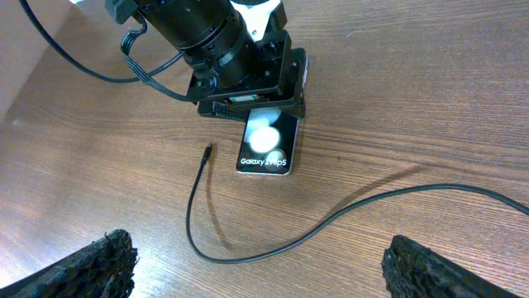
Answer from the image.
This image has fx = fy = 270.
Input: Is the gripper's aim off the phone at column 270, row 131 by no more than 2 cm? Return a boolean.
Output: false
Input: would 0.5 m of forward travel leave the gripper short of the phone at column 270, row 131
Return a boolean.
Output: false
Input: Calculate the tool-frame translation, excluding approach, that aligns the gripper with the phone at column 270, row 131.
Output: 0.8 cm to the right, then 4.3 cm down
